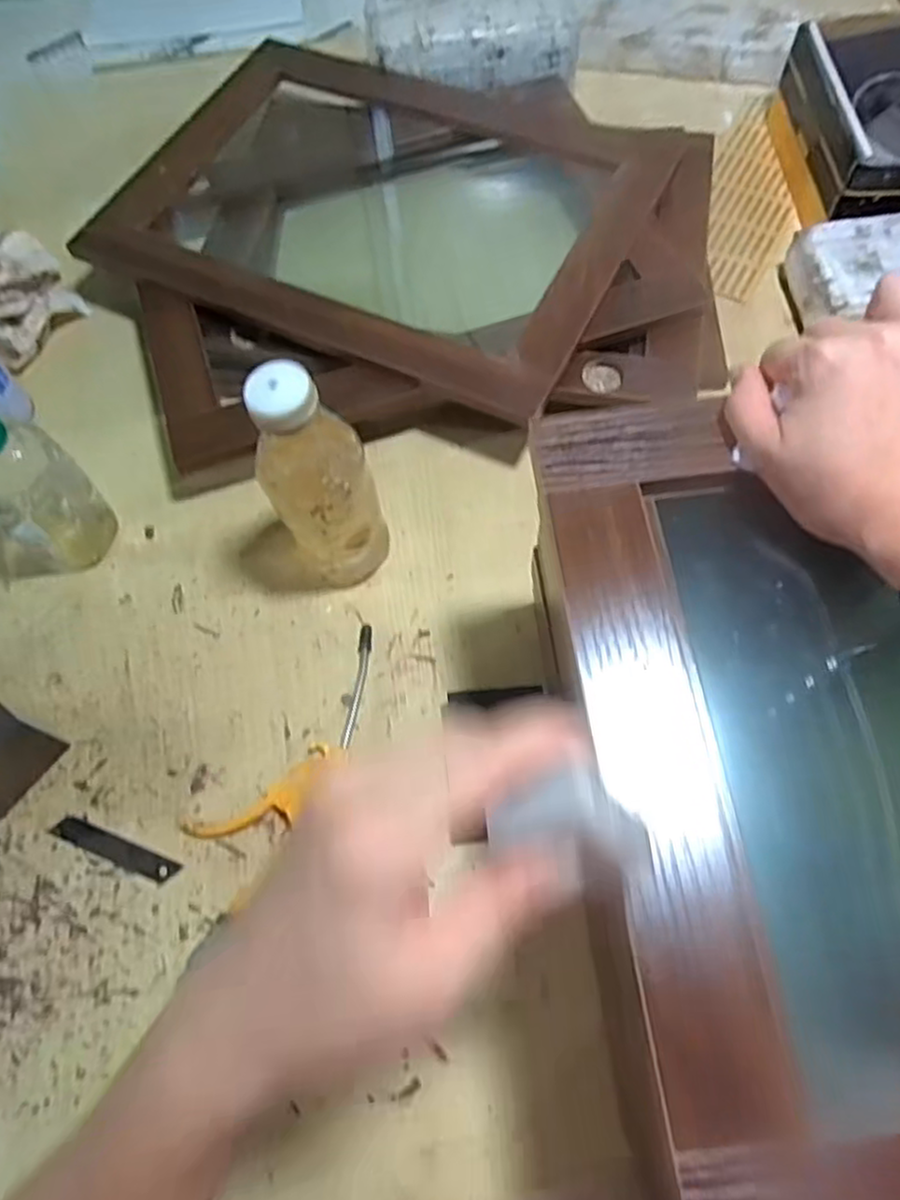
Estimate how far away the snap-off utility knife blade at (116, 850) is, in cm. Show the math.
Edges: (57, 823), (173, 877)
Physical size ≈ 9.0 cm
Size in the image = sqrt((173 - 57)^2 + (877 - 823)^2) = 128 px
Focal length ≈ 720 px
Distance = focal length * physical size / size in the image = 720 * 9.0 / 128 = 50.6 cm
